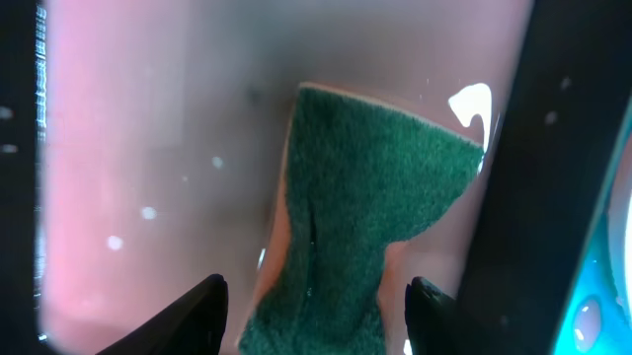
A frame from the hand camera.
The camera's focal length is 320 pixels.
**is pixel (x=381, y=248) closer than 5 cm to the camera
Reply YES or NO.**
NO

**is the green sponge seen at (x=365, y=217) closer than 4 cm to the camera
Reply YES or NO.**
NO

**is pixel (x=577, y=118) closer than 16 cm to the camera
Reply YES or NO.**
YES

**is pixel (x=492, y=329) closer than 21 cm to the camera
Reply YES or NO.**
YES

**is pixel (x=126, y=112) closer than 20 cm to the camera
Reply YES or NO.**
YES

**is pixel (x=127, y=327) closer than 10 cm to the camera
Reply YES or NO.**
NO

